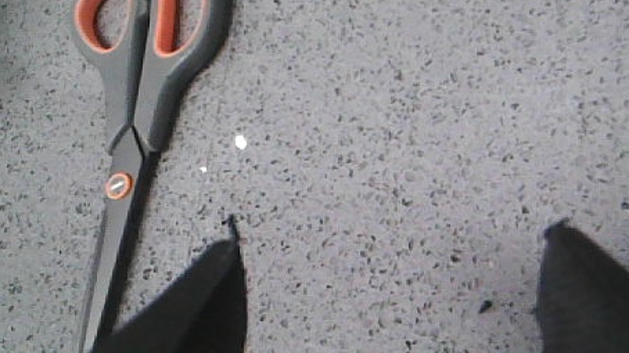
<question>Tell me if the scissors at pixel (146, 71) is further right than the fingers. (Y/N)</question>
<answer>N</answer>
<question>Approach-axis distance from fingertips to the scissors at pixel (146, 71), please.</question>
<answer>Around 6.9in forward.</answer>
